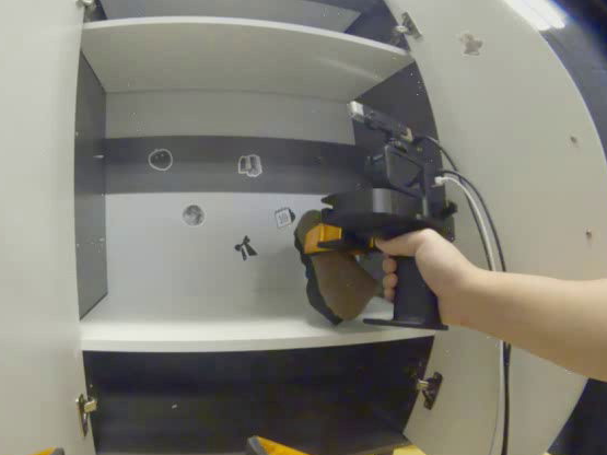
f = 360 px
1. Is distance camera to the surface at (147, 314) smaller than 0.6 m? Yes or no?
yes
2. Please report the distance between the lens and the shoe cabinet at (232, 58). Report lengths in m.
around 0.501 m
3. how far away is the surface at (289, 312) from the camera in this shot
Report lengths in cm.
around 50.7 cm
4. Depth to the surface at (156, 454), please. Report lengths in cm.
around 34.1 cm
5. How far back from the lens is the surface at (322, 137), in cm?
around 70.2 cm
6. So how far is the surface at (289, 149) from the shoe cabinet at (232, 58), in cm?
around 23.1 cm
